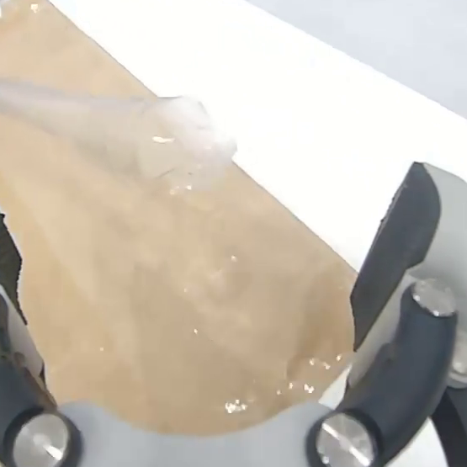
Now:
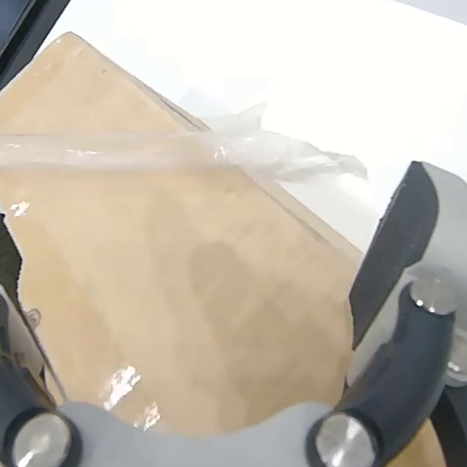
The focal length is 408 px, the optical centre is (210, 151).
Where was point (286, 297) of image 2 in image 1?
[217, 220]
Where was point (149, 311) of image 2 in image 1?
[87, 229]
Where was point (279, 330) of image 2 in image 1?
[209, 245]
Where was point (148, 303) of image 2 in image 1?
[87, 222]
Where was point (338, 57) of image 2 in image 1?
[270, 73]
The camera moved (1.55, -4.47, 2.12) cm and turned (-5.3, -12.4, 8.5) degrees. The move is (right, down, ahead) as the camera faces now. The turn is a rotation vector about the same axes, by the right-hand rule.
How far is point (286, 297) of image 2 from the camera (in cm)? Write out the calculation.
Same point in image 1: (217, 220)
Lens distortion: small
Without the rotation = (217, 220) rotated by (5.3, 12.4, -8.5) degrees = (314, 175)
Shift in y = 175 - 297 = -122 px
Pixels from centre = 175 - 151 = 24 px
Depth = (focal length * move down - pixels from centre * move ahead) / shift = (408 * (-4.47) - 24 * 2.12) / (-122) = (-1823.76 - 50.88) / (-122) = -1874.64 / (-122) = 15.4 cm
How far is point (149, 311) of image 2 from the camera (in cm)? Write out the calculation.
Same point in image 1: (87, 229)
Lens distortion: small
Without the rotation = (87, 229) rotated by (5.3, 12.4, -8.5) degrees = (189, 198)
Shift in y = 198 - 311 = -113 px
Pixels from centre = 198 - 151 = 47 px
Depth = (focal length * move down - pixels from centre * move ahead) / shift = (408 * (-4.47) - 47 * 2.12) / (-113) = (-1823.76 - 99.64) / (-113) = -1923.4 / (-113) = 17.0 cm
